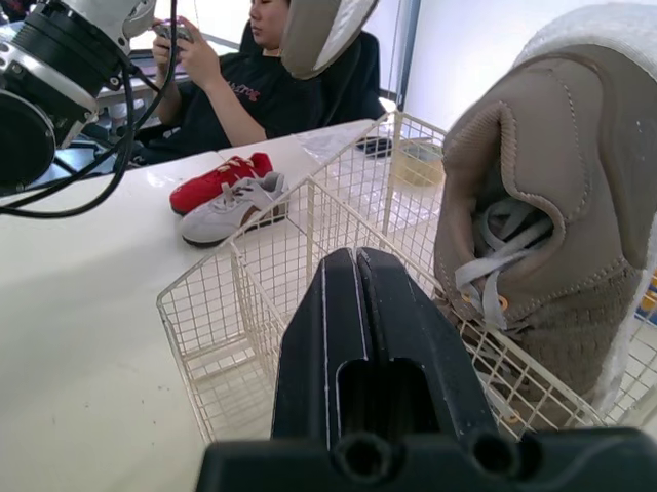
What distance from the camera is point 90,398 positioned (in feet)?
1.156

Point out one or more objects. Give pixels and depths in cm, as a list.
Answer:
- seated person (257, 92): 100.3 cm

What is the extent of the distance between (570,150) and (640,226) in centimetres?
4.0

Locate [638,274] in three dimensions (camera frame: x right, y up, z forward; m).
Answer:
(0.115, -0.012, 0.147)

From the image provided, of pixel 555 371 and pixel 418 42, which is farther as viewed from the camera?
pixel 418 42

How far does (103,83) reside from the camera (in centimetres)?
29.2

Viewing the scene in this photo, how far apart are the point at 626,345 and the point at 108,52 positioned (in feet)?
1.181

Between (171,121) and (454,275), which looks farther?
(171,121)

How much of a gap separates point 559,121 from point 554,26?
2.71 inches

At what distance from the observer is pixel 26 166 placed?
0.268m

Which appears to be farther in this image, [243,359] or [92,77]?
[243,359]

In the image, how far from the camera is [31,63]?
0.259 m

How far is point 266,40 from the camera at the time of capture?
1.045m

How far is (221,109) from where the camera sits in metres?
0.941

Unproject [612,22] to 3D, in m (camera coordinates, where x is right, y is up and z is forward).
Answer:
(0.105, 0.082, 0.148)

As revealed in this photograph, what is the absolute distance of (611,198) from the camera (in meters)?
0.129

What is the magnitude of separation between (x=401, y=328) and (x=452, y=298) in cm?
12.9

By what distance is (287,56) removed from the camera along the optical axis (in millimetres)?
204
